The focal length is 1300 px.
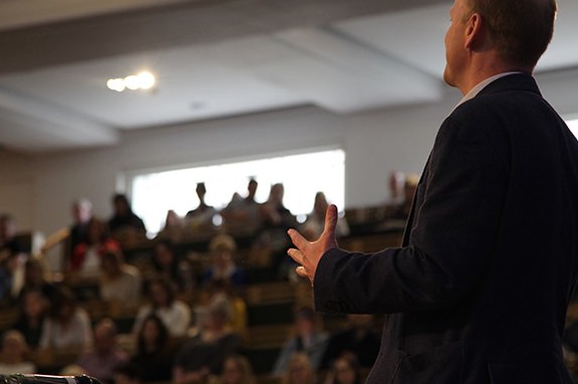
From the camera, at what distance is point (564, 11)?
12.2 metres

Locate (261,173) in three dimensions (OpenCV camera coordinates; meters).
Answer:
(-0.34, -0.23, 16.19)

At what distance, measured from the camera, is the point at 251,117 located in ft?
52.6

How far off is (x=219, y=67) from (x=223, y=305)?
4.35m

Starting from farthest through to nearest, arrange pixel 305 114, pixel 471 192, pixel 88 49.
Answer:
pixel 305 114 > pixel 88 49 > pixel 471 192

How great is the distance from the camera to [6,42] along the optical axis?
34.0 ft

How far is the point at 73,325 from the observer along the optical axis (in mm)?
11101

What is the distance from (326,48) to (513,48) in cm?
1075

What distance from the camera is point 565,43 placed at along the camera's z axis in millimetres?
13288

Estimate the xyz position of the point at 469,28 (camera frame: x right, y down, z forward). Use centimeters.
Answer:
(31, -28, 224)

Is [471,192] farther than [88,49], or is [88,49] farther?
[88,49]

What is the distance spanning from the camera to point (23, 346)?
35.4 ft

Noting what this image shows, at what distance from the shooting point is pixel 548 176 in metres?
2.17

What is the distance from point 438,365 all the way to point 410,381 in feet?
0.19

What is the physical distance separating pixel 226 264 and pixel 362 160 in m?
4.24

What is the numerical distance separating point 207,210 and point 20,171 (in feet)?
13.6

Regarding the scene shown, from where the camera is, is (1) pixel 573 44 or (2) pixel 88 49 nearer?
(2) pixel 88 49

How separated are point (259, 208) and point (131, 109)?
3.02 metres

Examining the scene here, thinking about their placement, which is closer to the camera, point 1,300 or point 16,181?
point 1,300

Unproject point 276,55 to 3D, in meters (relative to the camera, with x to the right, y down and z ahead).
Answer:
(-0.13, -1.39, 13.21)

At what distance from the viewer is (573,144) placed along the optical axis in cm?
228

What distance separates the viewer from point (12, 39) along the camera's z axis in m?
10.3

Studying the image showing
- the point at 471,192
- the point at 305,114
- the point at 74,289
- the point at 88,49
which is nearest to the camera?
the point at 471,192
